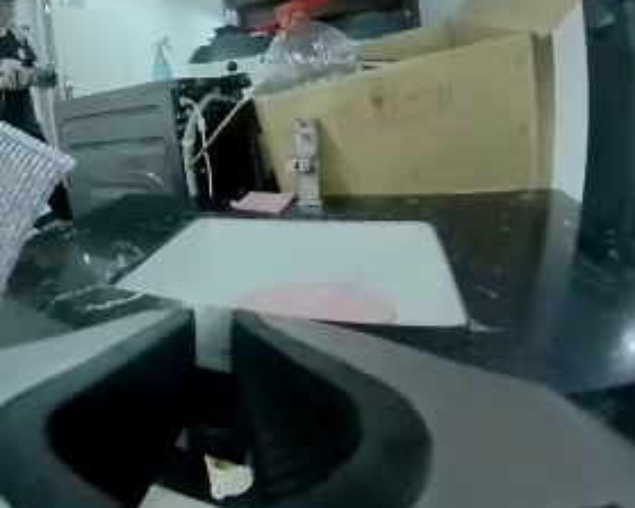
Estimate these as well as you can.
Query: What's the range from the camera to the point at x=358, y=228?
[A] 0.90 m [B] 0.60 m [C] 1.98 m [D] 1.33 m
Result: B
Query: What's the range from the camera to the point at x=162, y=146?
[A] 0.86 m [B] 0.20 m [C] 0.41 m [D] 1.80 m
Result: A
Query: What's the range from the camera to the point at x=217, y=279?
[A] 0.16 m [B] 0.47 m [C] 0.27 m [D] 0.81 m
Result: B
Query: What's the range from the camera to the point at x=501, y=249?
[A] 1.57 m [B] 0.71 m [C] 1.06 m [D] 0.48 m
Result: D
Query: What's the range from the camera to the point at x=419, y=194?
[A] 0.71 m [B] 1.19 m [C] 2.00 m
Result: A
